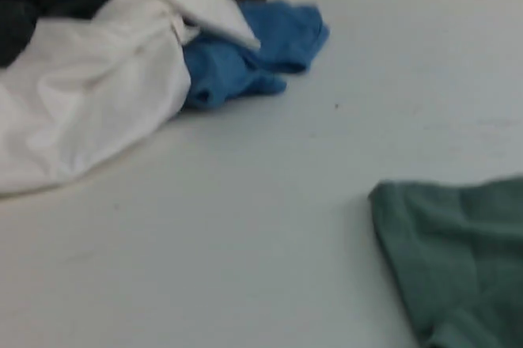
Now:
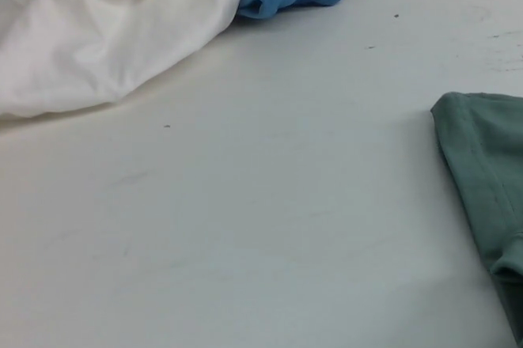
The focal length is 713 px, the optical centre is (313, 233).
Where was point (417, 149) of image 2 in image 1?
[356, 232]
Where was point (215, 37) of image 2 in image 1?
[165, 123]
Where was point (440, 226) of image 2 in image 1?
[377, 306]
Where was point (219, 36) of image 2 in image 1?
[169, 122]
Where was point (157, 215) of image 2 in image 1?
[105, 295]
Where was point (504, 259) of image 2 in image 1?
[434, 339]
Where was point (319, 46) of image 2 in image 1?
[264, 133]
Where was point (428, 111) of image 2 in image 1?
[366, 196]
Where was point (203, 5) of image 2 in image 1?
[154, 93]
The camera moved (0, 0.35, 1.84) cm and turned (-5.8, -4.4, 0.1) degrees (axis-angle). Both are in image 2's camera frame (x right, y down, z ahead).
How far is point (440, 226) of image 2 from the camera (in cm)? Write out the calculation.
Match in image 1: (377, 306)
Lens distortion: small
Without the rotation = (377, 306) rotated by (5.8, 4.4, -0.1) degrees = (432, 234)
Parallax in x = 432 − 440 = -8 px, too small to triangulate
Depth ≈ 32.4 cm
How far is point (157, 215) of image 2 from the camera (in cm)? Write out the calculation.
Match in image 1: (105, 295)
Lens distortion: small
Without the rotation = (105, 295) rotated by (5.8, 4.4, -0.1) degrees = (164, 222)
Parallax in x = 164 − 157 = 7 px, too small to triangulate
Depth ≈ 34.5 cm
